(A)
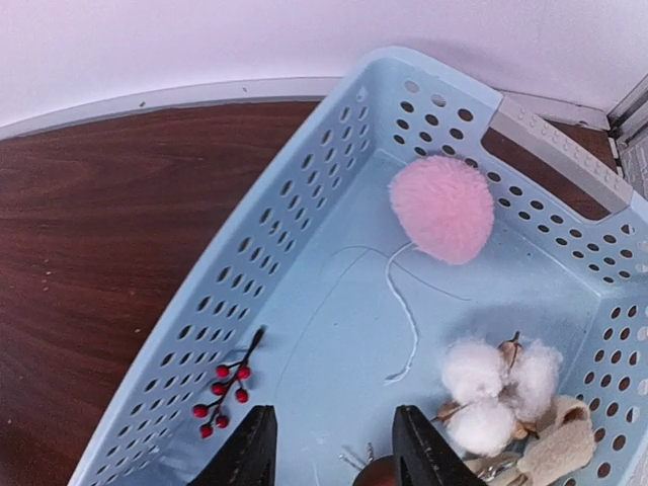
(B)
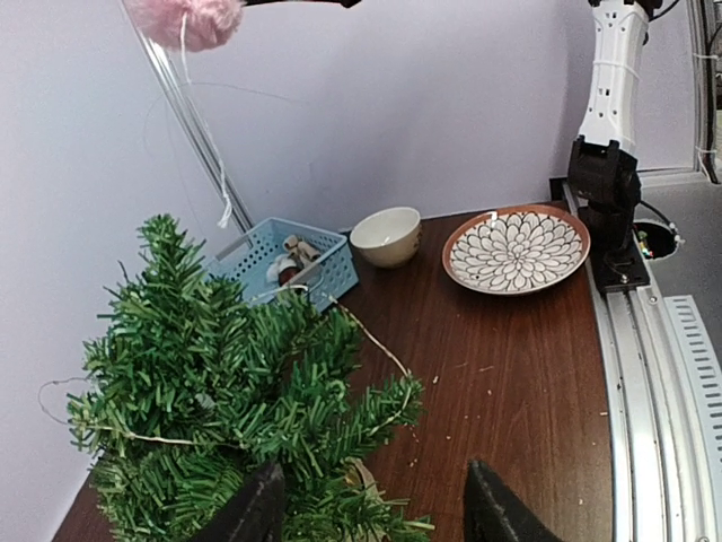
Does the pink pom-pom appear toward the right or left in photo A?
Right

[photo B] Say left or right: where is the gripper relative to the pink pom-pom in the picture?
Right

